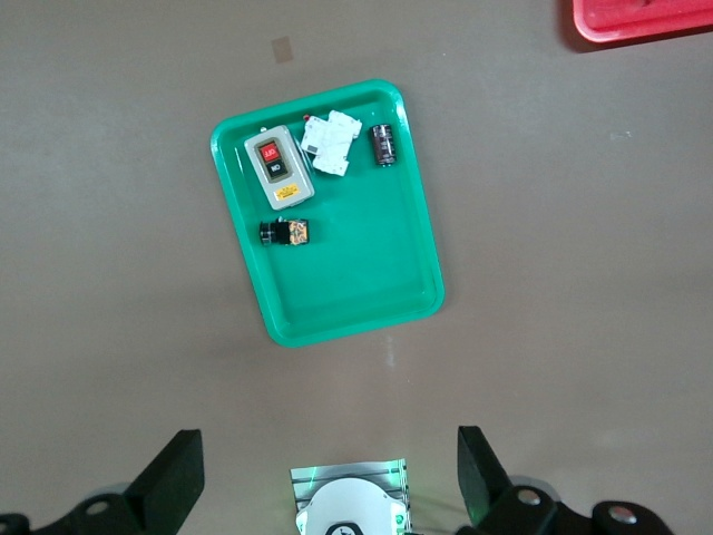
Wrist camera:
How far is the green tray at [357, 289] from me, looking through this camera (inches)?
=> 25.3
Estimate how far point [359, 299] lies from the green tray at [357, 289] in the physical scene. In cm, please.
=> 1.6
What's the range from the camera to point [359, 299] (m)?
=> 0.646
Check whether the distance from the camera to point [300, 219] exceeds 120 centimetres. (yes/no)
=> No.
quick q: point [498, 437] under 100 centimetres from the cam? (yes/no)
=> Yes.
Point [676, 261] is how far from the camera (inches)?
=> 24.8
